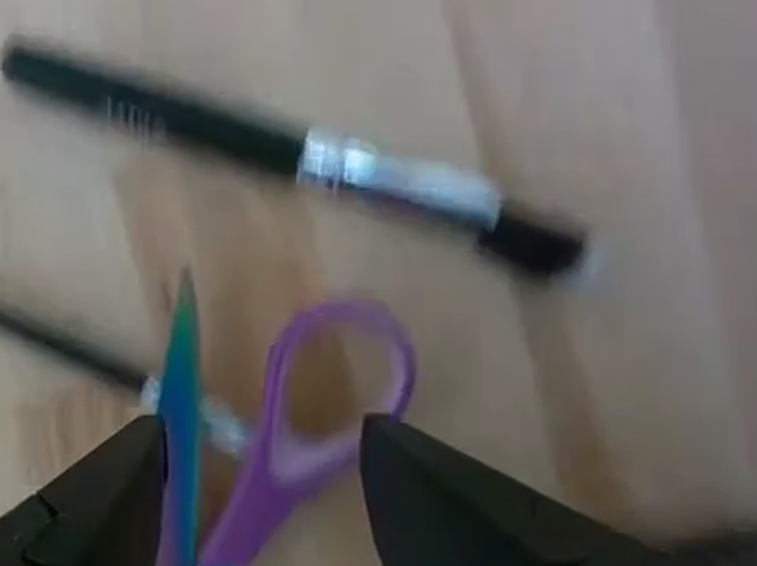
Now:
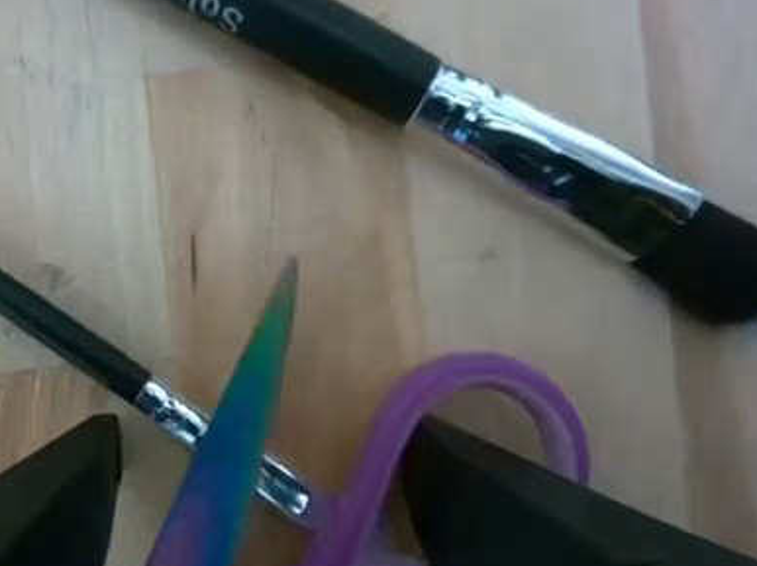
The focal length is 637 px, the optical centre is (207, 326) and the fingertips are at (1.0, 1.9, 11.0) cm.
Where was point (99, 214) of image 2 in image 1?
[94, 273]
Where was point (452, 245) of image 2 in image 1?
[345, 253]
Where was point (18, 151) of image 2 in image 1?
[33, 239]
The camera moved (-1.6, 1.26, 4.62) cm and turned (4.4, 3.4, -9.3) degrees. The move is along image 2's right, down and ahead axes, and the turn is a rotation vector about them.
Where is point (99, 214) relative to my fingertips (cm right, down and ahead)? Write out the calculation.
Same point in image 1: (94, 273)
Lens distortion: small
Corrected for the turn = (94, 273) rotated by (-4.4, -3.4, 9.3) degrees = (62, 301)
Disparity in y = 301 − 214 = 87 px
Pixels from centre = 301 − 326 = -25 px
Depth = (focal length × move down − pixels from centre × move ahead) / disparity = (637 × 1.26 − (-25) × 4.62) / 87 = (802.62 − (-115.5)) / 87 = 918.12 / 87 = 10.6 cm
Right of the camera = (x − centre x) × depth / focal length = (99 − 207) × 10.6 / 637 = -1.8 cm
Down from the camera = (y − centre y) × depth / focal length = (214 − 326) × 10.6 / 637 = -1.9 cm
From the fingertips = (right, down, depth) − fingertips = (-1.8, -1.9, 10.6) − (1.0, 1.9, 11.0) = (-2.8, -3.8, -0.4) cm
Between the fingers? no
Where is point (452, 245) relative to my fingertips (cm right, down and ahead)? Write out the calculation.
Same point in image 1: (345, 253)
Lens distortion: small
Corrected for the turn = (345, 253) rotated by (-4.4, -3.4, 9.3) degrees = (311, 322)
Disparity in x = 311 − 452 = -141 px
Pixels from centre = 311 − 207 = 104 px
Depth = (focal length × move right − pixels from centre × move ahead) / disparity = (637 × (-1.6) − 104 × 4.62) / (-141) = (-1019.2 − 480.48) / (-141) = -1499.68 / (-141) = 10.6 cm
Right of the camera = (x − centre x) × depth / focal length = (452 − 207) × 10.6 / 637 = 4.1 cm
Down from the camera = (y − centre y) × depth / focal length = (245 − 326) × 10.6 / 637 = -1.3 cm
From the fingertips = (right, down, depth) − fingertips = (4.1, -1.3, 10.6) − (1.0, 1.9, 11.0) = (3.1, -3.2, -0.4) cm
Between the fingers? no
